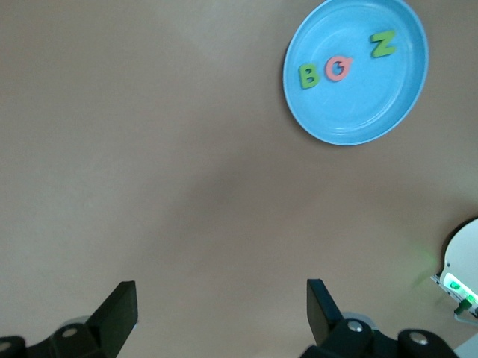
[request] Scanning the camera image from right to left, does the green letter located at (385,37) show up earlier than the gripper?
[reply] yes
[request] To bring the green letter and the gripper together by moving only the green letter, which way should it go in the camera view: right or left?
[reply] left
